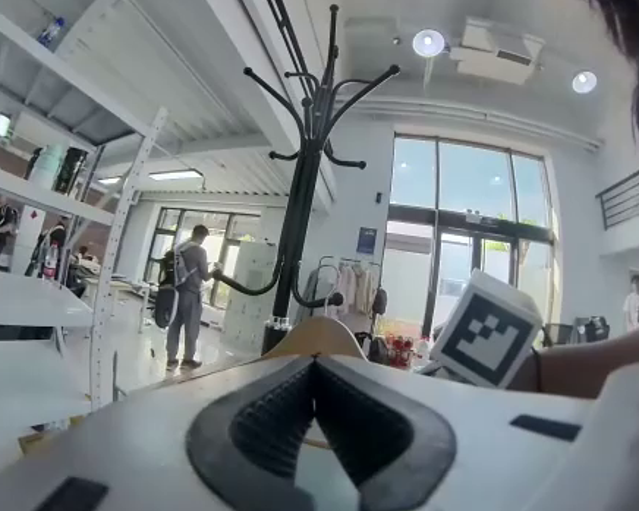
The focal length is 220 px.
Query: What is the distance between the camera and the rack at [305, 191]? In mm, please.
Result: Roughly 448 millimeters
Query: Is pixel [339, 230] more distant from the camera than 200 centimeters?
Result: Yes
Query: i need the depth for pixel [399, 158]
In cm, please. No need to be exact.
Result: Roughly 411 centimeters
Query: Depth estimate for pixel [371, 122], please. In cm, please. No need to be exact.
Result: Roughly 408 centimeters
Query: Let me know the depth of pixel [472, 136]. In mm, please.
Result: Roughly 3760 millimeters
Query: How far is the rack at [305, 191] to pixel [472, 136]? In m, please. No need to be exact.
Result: Roughly 5.19 meters
